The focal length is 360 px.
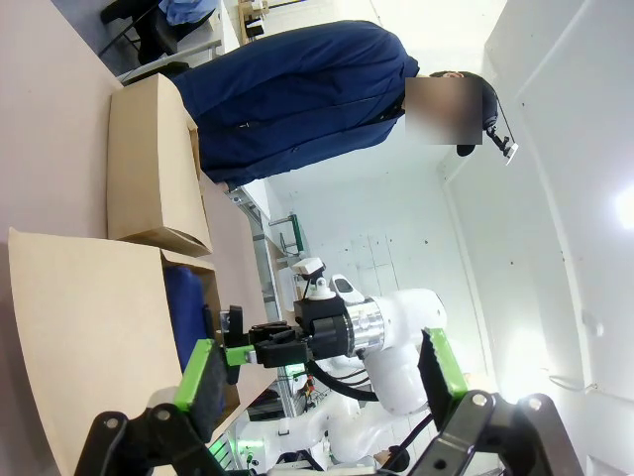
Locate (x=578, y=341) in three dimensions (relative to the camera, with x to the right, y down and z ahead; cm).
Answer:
(163.0, 61.3, 176.9)

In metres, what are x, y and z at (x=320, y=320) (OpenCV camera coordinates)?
(0.005, 0.105, 0.483)

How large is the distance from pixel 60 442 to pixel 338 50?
29.42 inches

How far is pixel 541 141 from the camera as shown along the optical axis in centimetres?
196.1

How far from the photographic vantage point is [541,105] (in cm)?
187.5

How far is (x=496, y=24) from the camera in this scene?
6.841ft

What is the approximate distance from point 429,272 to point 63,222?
3525 mm

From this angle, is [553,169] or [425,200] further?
[425,200]

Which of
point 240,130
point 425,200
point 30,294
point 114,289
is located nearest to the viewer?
point 30,294

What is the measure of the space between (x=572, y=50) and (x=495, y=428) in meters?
2.232

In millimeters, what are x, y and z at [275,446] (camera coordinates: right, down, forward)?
(-123, 613, 964)

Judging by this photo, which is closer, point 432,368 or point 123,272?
point 432,368

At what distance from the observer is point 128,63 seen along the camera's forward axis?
1665 mm

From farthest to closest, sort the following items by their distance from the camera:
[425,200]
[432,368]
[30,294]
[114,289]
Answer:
[425,200] → [114,289] → [30,294] → [432,368]

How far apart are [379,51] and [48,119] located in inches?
24.74

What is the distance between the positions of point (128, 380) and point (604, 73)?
212.3 centimetres

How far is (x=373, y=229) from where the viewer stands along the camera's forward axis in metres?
3.700

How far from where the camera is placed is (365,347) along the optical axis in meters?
0.507

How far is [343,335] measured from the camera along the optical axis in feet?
1.571

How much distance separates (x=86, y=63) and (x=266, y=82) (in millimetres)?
405

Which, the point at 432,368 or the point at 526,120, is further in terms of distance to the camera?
the point at 526,120

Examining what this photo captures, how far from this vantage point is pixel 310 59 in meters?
0.655

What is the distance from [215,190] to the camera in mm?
934
